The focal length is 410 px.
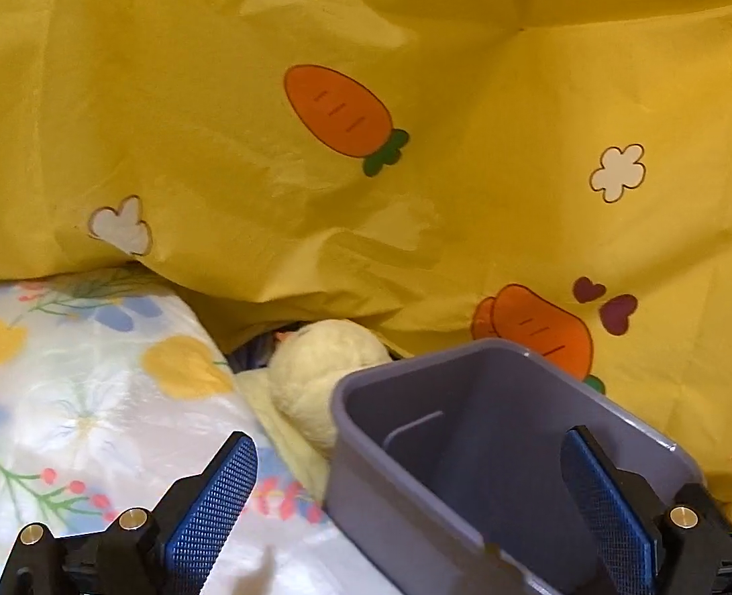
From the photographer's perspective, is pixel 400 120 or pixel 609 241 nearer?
pixel 609 241

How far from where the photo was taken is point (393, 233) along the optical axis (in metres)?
0.520

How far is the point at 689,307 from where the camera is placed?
32.0 centimetres

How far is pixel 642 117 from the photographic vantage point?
319mm

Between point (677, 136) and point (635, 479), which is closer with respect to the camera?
point (635, 479)

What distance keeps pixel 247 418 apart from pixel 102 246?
0.199m

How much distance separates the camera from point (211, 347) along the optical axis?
0.332 meters

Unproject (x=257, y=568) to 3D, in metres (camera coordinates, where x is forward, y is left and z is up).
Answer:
(0.184, 0.064, -0.147)

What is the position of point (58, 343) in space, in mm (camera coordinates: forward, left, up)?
(263, 254, -31)

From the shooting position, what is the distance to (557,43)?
374 millimetres

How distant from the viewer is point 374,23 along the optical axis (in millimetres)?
359

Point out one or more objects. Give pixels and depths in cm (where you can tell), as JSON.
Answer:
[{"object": "bin", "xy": [388, 503], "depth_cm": 18.7}, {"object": "cream plush toy", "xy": [321, 369], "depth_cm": 36.6}, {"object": "floral pillow", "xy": [45, 382]}, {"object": "yellow carrot-print cloth", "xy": [482, 134], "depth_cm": 45.3}]

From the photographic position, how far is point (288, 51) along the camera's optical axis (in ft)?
1.152

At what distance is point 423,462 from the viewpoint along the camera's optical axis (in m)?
0.345

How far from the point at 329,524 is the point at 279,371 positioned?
7.34 inches

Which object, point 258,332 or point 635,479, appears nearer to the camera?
point 635,479

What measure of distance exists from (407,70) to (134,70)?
282 millimetres

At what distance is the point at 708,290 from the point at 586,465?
36.0 cm
